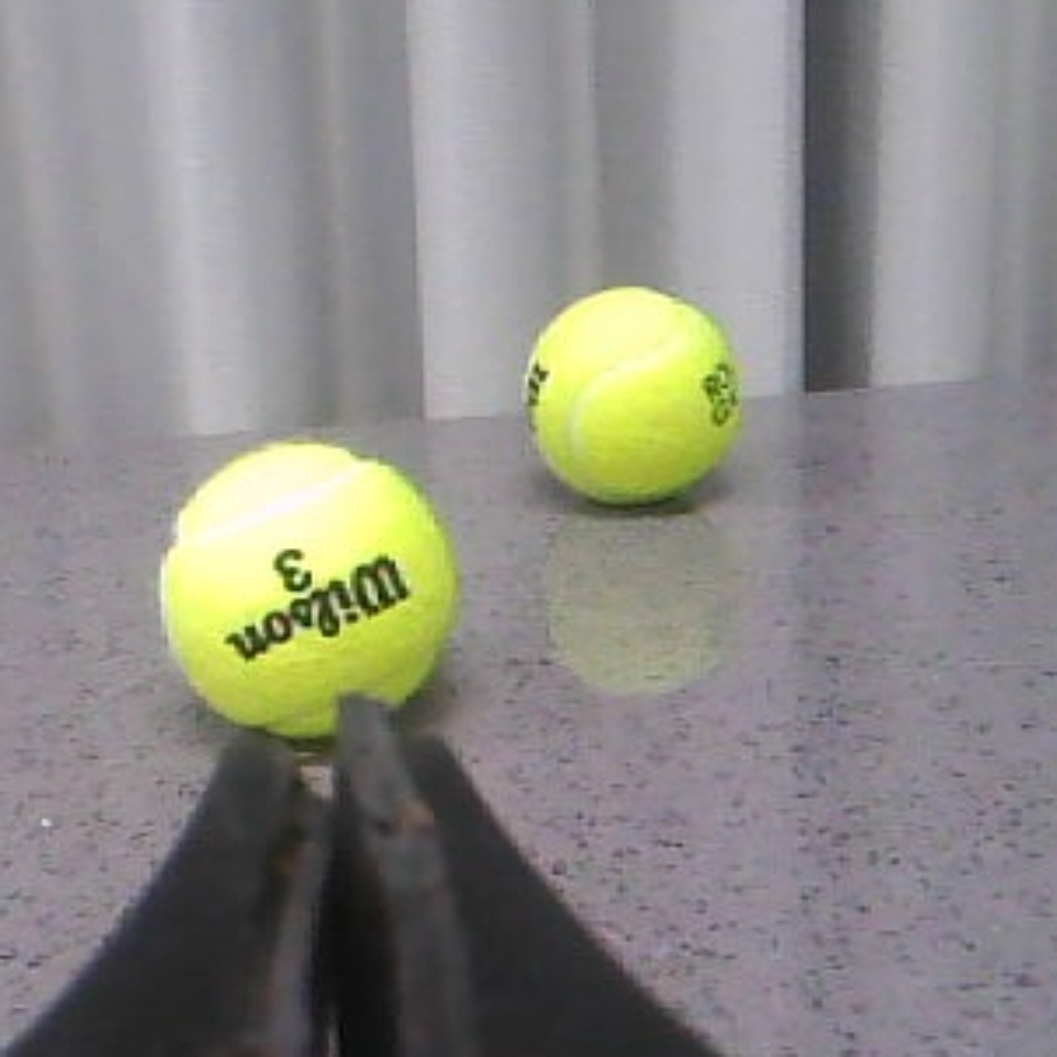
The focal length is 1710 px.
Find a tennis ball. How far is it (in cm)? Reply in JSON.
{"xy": [306, 589], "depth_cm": 37.1}
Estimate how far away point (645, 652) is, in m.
0.43
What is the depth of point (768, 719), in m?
0.39
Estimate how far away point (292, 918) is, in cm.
9.6
